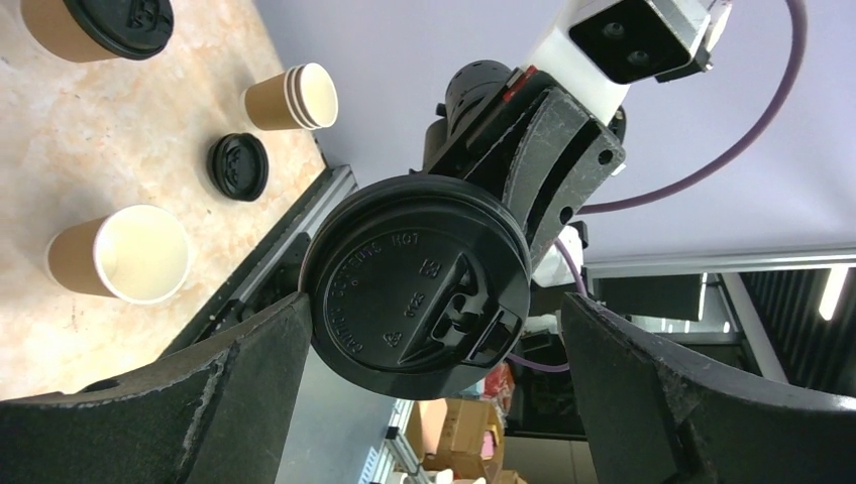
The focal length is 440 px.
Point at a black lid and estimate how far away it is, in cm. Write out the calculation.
Location: (126, 24)
Opposite edges: (84, 30), (172, 30)
Span in pixels = 172 - 84 = 88 px
Real span ≈ 7.2 cm
Depth = focal length · real span / span in pixels = 440 · 7.2 / 88 = 36.0 cm
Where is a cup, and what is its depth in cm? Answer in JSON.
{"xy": [120, 256], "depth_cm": 44.9}
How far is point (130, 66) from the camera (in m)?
0.48
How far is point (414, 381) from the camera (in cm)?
16.9
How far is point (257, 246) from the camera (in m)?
0.65
